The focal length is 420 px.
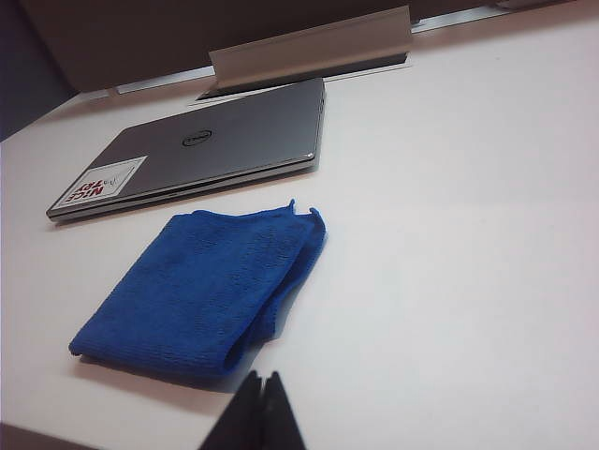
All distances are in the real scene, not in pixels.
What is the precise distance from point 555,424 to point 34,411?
0.301 metres

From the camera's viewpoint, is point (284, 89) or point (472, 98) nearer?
point (472, 98)

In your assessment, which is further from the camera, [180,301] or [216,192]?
[216,192]

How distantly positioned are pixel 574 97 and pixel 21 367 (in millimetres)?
526

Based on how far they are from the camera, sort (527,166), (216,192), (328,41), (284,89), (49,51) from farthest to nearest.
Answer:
(49,51), (328,41), (284,89), (216,192), (527,166)

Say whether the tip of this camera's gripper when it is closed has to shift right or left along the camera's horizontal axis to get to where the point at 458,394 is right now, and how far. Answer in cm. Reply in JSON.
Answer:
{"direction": "right", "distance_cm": 8.4}

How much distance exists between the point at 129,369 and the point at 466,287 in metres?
0.223

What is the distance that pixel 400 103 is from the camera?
512 mm

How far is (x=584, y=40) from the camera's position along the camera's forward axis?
50.7cm

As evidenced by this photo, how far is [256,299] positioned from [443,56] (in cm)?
48.7

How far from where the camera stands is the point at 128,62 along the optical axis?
37.06 inches

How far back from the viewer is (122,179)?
51.0 centimetres

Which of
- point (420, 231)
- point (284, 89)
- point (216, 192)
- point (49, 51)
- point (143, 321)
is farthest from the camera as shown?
point (49, 51)

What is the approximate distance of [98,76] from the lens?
1001mm

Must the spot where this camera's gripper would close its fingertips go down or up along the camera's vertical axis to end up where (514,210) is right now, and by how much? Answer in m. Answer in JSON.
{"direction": "up", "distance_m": 0.047}

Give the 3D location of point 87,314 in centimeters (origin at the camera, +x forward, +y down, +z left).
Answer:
(34.3, 7.3, 17.4)

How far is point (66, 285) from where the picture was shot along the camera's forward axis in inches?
15.25

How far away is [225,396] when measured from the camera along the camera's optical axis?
0.803ft

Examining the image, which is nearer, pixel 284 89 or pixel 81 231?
pixel 81 231

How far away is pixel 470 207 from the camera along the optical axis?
0.320 metres

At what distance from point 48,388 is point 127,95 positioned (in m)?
0.853

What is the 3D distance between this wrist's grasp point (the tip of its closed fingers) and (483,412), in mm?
147

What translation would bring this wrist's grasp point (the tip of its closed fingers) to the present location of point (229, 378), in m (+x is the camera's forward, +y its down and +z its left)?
(0.159, 0.055, 0.036)

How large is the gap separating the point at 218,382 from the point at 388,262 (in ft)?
0.447

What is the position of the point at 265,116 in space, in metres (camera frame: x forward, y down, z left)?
(0.546, -0.137, 0.051)

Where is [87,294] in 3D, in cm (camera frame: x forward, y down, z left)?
(36.6, 6.1, 18.6)

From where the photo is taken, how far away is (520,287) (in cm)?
25.0
